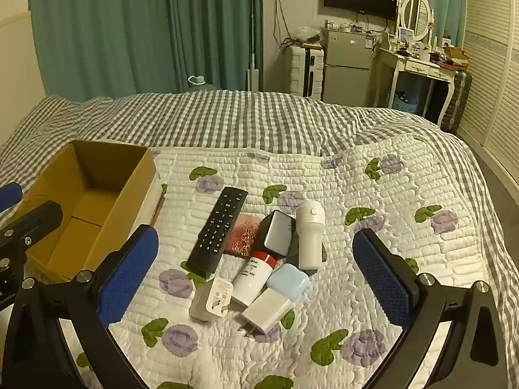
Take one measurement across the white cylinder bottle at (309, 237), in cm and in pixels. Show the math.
Actual size ≈ 3.4 cm
Opposite edges: (298, 237), (323, 237)
Apparent size = 323 - 298 = 25 px
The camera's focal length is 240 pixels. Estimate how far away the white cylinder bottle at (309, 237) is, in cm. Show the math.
Depth = focal length × actual size / apparent size = 240 × 3.4 / 25 = 32.6 cm
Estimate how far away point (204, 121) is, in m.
0.53
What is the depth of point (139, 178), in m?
0.28
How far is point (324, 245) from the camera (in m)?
0.32
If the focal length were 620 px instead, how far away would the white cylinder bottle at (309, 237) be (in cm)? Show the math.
Depth = focal length × actual size / apparent size = 620 × 3.4 / 25 = 84.3 cm
